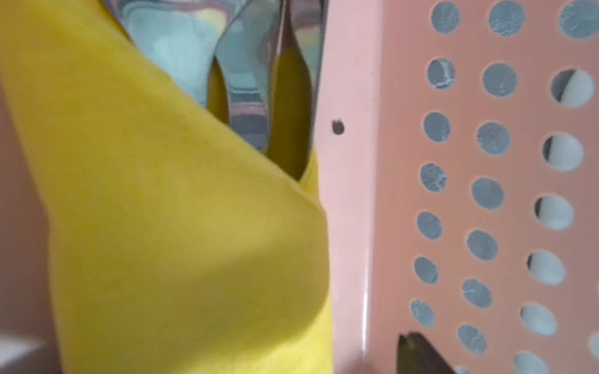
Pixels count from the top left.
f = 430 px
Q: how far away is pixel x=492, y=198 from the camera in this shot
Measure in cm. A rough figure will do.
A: 13 centimetres.
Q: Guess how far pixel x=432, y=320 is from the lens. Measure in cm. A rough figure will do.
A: 16 centimetres.
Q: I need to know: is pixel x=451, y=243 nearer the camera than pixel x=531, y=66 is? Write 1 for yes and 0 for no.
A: 0
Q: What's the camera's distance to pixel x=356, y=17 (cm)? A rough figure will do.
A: 12 centimetres.
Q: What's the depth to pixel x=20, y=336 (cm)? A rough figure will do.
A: 8 centimetres.
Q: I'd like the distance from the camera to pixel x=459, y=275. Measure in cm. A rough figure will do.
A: 14 centimetres.
